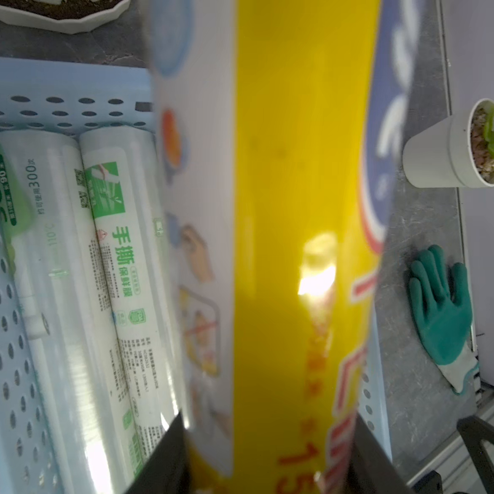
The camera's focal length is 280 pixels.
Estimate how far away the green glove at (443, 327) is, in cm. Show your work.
Physical size ≈ 20.7 cm
Edges: (433, 245), (451, 384)
Size in the image = √((451 − 433)² + (384 − 245)²) = 140 px
Depth = focal length × physical size / size in the image = 280 × 20.7 / 140 = 41.4 cm
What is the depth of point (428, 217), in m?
0.41
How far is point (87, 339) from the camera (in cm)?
18.6
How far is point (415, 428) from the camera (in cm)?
39.5
